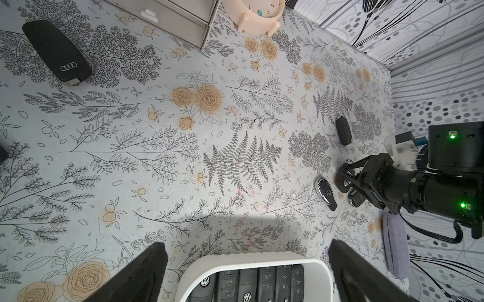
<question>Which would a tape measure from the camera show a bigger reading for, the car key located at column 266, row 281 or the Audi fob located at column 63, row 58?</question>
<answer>the car key</answer>
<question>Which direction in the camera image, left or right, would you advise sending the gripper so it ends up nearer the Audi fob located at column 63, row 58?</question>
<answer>left</answer>
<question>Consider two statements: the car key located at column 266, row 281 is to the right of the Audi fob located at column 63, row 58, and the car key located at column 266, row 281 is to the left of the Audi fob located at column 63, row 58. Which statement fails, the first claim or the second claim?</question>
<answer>the second claim</answer>
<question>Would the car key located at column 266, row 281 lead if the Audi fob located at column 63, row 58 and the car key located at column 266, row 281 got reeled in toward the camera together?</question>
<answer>no</answer>
